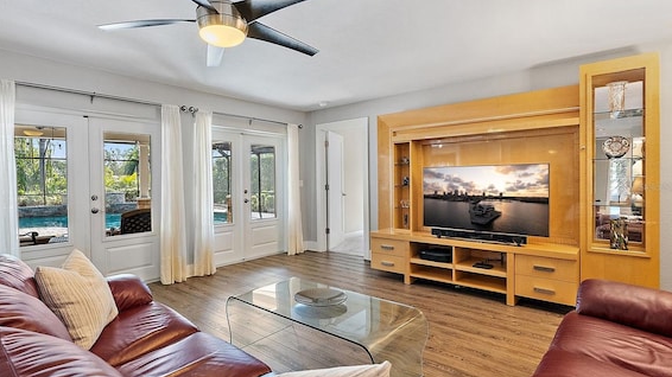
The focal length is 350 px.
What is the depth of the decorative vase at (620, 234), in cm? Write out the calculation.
Edge pixels: (619, 218), (619, 249)
Physical span ≈ 27.8 cm
Span in pixels = 249 − 218 = 31 px
Depth = focal length × physical span / span in pixels = 350 × 27.8 / 31 = 313.9 cm
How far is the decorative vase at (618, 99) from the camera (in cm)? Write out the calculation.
Edge pixels: (617, 81), (617, 118)
Physical span ≈ 32.8 cm
Span in pixels = 118 − 81 = 37 px
Depth = focal length × physical span / span in pixels = 350 × 32.8 / 37 = 310.3 cm
